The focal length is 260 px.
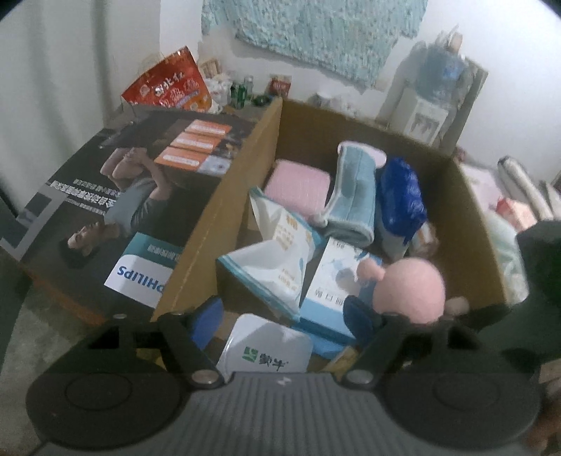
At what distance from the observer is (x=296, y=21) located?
118.7 centimetres

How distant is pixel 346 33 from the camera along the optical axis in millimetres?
1221

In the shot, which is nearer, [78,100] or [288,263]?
[288,263]

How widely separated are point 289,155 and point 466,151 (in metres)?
2.014

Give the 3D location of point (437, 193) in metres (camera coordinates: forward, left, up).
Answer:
(0.360, -0.244, 0.074)

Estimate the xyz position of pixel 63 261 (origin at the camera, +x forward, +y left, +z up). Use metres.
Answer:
(0.291, 0.332, -0.032)

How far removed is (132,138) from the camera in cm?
49.2

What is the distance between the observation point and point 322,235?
324mm

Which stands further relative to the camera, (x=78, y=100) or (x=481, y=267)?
(x=78, y=100)

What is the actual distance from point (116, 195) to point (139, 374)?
1.421ft

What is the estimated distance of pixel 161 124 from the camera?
0.537 m

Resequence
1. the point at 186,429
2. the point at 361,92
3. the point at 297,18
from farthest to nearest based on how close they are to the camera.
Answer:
1. the point at 361,92
2. the point at 297,18
3. the point at 186,429

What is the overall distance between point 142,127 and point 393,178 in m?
0.556

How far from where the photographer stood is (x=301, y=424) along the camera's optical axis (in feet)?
0.137

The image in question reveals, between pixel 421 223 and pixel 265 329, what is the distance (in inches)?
8.55

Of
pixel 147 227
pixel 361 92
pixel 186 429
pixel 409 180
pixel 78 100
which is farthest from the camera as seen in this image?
pixel 361 92

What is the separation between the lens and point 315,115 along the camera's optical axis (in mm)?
348

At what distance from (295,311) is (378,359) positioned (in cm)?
17.6

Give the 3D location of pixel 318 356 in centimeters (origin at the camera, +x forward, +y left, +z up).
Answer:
(24.2, -3.5, -11.7)

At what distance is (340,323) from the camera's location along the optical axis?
25.0 centimetres

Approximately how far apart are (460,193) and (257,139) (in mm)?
279

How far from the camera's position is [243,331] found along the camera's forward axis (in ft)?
0.629

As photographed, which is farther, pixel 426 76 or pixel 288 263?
pixel 426 76
